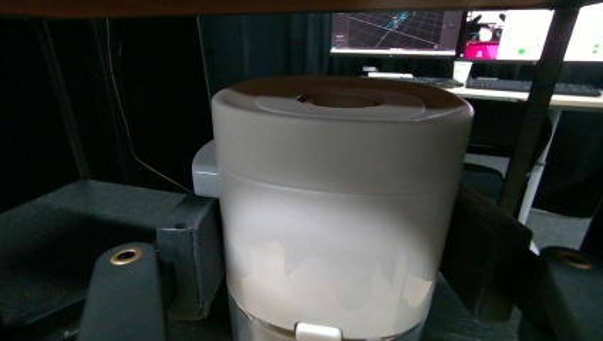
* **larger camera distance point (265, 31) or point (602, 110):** point (265, 31)
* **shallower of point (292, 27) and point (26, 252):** point (26, 252)
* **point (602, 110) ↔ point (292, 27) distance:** 1.31 m
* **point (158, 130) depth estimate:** 1.32 m
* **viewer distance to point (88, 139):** 1.22 m
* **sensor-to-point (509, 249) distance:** 0.07 m
